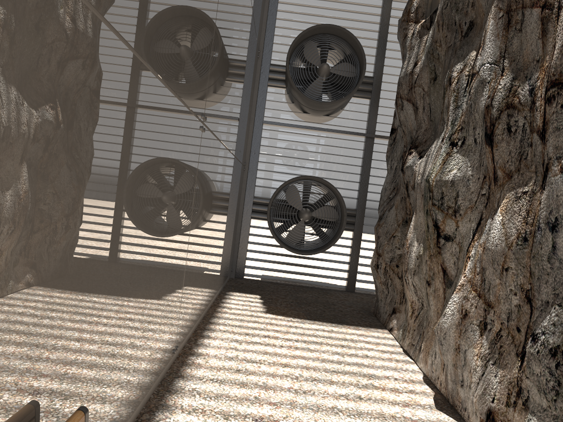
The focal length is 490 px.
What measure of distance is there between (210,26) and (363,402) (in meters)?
3.93

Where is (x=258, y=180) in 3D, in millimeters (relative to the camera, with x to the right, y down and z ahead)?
(-519, -692, 11358)

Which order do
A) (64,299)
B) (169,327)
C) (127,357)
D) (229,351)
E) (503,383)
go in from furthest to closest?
(229,351), (169,327), (503,383), (127,357), (64,299)

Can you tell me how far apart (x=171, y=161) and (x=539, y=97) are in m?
2.99

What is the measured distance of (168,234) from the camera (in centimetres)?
408

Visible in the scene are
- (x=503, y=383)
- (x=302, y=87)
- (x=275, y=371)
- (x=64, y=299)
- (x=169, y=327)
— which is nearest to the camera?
(x=64, y=299)

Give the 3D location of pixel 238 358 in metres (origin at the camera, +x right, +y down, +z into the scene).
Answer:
(-0.49, 1.68, 5.63)

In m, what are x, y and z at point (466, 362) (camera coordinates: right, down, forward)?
(1.73, 1.42, 4.60)

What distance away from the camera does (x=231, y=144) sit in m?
7.88

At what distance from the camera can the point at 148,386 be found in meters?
4.05

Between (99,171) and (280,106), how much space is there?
30.4 feet

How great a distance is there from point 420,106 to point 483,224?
329 cm

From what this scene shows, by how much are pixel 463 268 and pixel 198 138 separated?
9.94 ft

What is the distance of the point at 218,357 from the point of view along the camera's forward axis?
18.2ft

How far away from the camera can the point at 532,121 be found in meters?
4.15

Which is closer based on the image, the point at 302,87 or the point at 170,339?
the point at 170,339

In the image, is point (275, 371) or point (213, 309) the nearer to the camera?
point (275, 371)

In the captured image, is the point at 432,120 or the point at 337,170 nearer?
the point at 432,120

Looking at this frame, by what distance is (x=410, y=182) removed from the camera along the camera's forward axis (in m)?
7.50

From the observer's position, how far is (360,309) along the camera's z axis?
9337 millimetres

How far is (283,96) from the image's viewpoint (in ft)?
37.2

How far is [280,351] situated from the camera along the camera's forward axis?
6.08 m

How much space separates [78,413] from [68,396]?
21 centimetres
